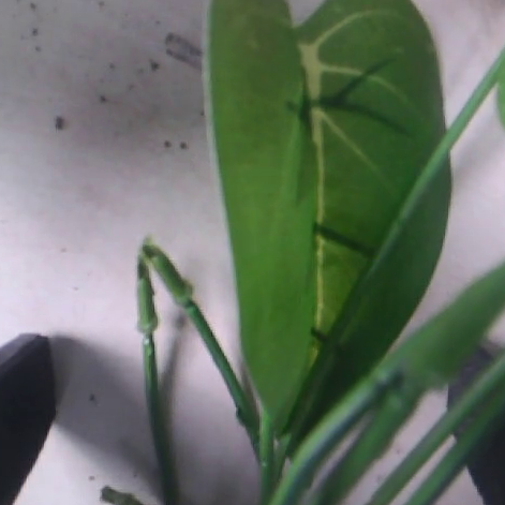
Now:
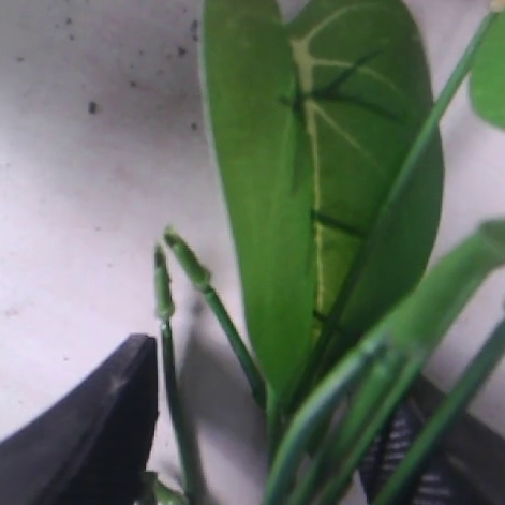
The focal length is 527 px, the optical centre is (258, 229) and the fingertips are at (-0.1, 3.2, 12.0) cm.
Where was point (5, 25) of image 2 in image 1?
out of view
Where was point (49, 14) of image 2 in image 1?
[14, 23]
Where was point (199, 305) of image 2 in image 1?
[182, 318]
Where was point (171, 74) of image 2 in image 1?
[143, 89]
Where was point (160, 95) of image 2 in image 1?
[132, 110]
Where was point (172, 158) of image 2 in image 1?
[144, 174]
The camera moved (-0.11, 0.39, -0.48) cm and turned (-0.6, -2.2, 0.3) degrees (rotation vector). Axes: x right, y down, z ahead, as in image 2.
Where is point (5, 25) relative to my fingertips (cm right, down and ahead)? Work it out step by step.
Same point in image 1: out of view, so can't triangulate
Depth ≈ 12.6 cm
Right of the camera = (x - centre x) · depth / focal length = (5 - 258) · 12.6 / 527 = -6.0 cm
Down from the camera = (y - centre y) · depth / focal length = (25 - 229) · 12.6 / 527 = -4.9 cm
From the fingertips = (right, down, depth) - fingertips = (-6.0, -4.9, 12.6) - (-0.1, 3.2, 12.0) = (-5.9, -8.1, 0.6) cm
Is that point where the fingertips would close? no
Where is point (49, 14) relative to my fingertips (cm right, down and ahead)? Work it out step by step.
Same point in image 1: (14, 23)
Lens distortion: small
With the camera's turn undone = (14, 23) rotated by (0.6, 2.2, -0.3) degrees = (36, 21)
Parallax in x = 36 - 49 = -13 px
Pixels from centre = 36 - 258 = -222 px
Depth = (focal length · move right - pixels from centre · move ahead) / parallax = (527 · (-0.11) - (-222) · (-0.48)) / (-13) = (-57.97 - 106.56) / (-13) = -164.53 / (-13) = 12.7 cm
Right of the camera = (x - centre x) · depth / focal length = (49 - 258) · 12.7 / 527 = -5.0 cm
Down from the camera = (y - centre y) · depth / focal length = (14 - 229) · 12.7 / 527 = -5.2 cm
From the fingertips = (right, down, depth) - fingertips = (-5.0, -5.2, 12.7) - (-0.1, 3.2, 12.0) = (-4.9, -8.4, 0.7) cm
Is that point where the fingertips would close? no
